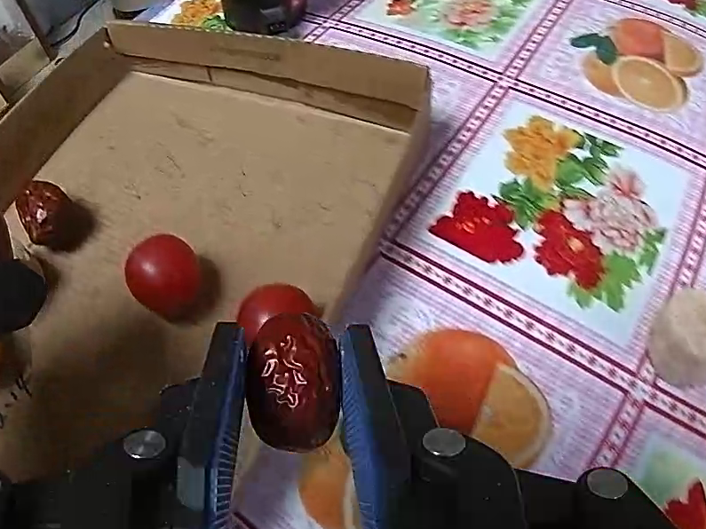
### Which way should the wrist shift in the image, right or left, to go from hovering above the date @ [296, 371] to hovering above the red tomato @ [162, 267]?
A) left
B) right
A

### Keeping the red tomato @ [162, 267] visible while masking the date, from which side of the image should a card slide in: right or left?
A) left
B) right
B

### In a nearest-first ordering of the red tomato @ [162, 267] and the date by distance from the camera, would placing the date first be wrong or correct?
A) wrong
B) correct
B

